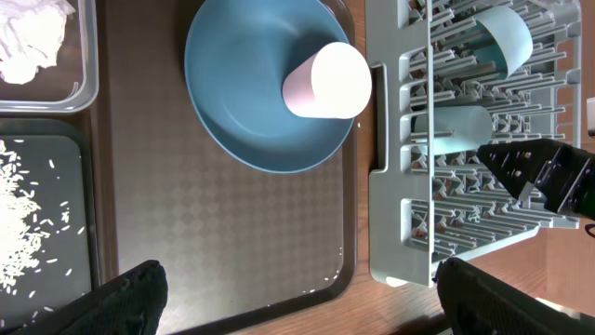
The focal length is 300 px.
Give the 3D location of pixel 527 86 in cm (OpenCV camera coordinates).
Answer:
(48.5, -17.5, 63.6)

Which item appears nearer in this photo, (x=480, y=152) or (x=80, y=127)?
(x=80, y=127)

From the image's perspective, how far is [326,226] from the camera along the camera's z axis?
1.339ft

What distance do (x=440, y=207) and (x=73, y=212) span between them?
1.614ft

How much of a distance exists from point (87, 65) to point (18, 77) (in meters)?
0.093

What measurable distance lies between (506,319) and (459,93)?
53.9cm

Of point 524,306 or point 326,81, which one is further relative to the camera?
point 326,81

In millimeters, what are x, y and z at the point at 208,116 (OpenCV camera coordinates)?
(-93, -53, 309)

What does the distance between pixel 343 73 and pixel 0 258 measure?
1.103 feet

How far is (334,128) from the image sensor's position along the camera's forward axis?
36.3 cm

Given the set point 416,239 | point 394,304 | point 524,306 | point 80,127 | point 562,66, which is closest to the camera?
point 524,306

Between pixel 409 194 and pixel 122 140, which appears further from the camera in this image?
pixel 409 194

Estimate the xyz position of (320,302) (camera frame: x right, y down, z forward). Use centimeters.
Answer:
(2.7, 17.7, 39.5)

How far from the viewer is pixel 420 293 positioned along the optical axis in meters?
0.517

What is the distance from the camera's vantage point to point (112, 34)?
276 mm

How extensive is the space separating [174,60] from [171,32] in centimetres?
2.9

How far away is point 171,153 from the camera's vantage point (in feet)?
1.001

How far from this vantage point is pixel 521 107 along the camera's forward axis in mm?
624

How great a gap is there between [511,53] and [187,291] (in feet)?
1.773

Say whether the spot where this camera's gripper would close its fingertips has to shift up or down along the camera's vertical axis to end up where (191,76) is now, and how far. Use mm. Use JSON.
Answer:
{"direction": "up", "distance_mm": 120}

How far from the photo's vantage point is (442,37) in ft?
1.617

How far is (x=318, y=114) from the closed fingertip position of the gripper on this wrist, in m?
0.243

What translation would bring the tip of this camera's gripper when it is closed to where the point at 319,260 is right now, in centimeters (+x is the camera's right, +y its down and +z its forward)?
(2.7, 8.9, 30.8)

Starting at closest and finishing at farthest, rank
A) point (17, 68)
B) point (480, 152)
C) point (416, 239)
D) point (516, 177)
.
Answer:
point (17, 68) < point (516, 177) < point (480, 152) < point (416, 239)

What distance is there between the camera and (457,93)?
20.62 inches

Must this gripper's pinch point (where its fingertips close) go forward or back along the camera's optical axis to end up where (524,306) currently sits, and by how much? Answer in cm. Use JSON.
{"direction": "back", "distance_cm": 3.2}

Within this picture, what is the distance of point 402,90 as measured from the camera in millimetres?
395
